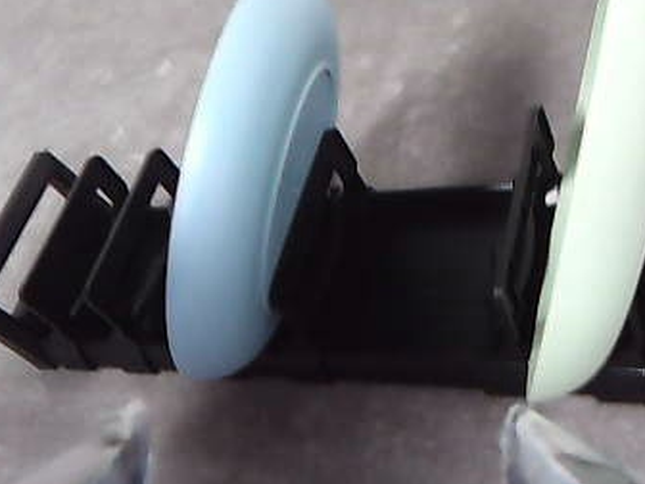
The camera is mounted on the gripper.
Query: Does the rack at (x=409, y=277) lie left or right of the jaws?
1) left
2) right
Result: 2
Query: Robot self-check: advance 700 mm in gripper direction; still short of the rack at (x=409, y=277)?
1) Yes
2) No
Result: 2
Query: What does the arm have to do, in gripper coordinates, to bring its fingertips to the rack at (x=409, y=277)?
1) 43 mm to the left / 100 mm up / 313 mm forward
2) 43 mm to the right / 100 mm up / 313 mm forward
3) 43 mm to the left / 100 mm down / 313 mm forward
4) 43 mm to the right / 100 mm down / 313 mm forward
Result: 4
